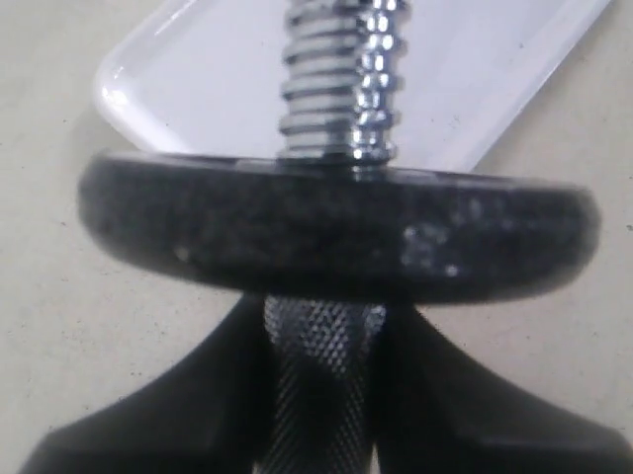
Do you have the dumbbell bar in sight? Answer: yes
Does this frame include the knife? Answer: no
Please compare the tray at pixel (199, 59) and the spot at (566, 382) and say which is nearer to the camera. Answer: spot at (566, 382)
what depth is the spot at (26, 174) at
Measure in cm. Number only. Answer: 28.9
